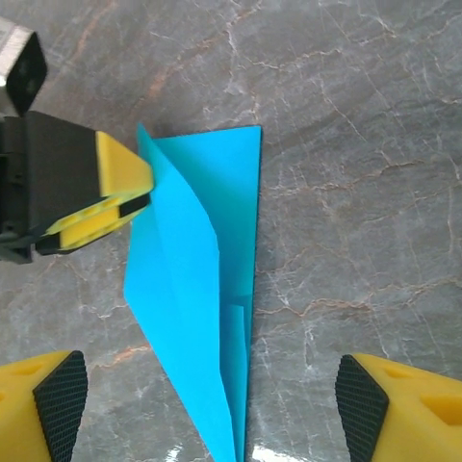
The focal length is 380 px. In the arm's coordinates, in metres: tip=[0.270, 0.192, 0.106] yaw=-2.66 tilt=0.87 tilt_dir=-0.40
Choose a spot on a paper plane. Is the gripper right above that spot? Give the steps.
Paper plane: at (207, 241)
Going straight down, the gripper lands at: (337, 337)
Error right in the picture ≈ -0.057 m
Error up in the picture ≈ 0.046 m
Picture right, in the arm's axes = (cos(yaw), sin(yaw)) = (cos(-2.66), sin(-2.66)) = (-0.886, -0.463)
Picture up, in the arm's axes = (-sin(yaw), cos(yaw)) = (0.463, -0.886)
Move = error right * picture right + error up * picture up = -0.057 * (-0.886, -0.463) + 0.046 * (0.463, -0.886) = (0.072, -0.014) m
New position = tip + move = (0.270, 0.192) + (0.072, -0.014) = (0.342, 0.178) m
Distance to move = sqrt(0.072^2 + (-0.014)^2) = 0.073 m
Lined up (within 0.02 m)? 0.073 >= 0.02, so no
